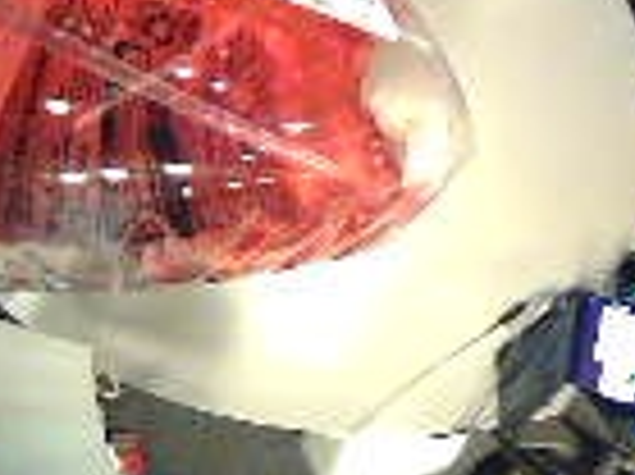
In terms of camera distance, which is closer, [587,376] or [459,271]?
[459,271]

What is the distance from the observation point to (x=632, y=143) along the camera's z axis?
1.765 feet

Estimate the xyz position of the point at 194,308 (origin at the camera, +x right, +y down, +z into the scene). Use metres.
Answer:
(-0.126, 0.076, 0.373)

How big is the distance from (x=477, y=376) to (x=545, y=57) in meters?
0.564

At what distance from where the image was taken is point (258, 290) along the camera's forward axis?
384mm

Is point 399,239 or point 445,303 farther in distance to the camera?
point 445,303

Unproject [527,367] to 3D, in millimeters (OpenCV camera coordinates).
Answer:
(387, 299, 634)

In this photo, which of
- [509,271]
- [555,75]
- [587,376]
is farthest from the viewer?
[587,376]

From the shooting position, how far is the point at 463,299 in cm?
49.6

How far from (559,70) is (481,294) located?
378 mm

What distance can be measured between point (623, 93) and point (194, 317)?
2.672 ft

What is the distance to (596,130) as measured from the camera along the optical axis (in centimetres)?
46.8

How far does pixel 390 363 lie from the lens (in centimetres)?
49.4

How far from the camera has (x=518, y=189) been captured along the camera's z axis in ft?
1.475

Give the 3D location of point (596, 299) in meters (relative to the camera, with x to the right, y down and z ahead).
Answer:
(0.545, 0.180, 0.586)

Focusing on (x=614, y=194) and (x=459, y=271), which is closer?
(x=459, y=271)

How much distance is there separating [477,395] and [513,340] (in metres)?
0.128

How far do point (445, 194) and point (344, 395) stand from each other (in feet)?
1.005

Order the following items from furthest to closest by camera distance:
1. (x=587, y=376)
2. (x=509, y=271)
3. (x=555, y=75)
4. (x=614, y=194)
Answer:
1. (x=587, y=376)
2. (x=614, y=194)
3. (x=509, y=271)
4. (x=555, y=75)

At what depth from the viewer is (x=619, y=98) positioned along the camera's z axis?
0.462 meters

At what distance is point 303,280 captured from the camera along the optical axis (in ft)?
1.303

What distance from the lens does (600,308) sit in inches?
22.93

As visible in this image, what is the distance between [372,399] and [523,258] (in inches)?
12.64
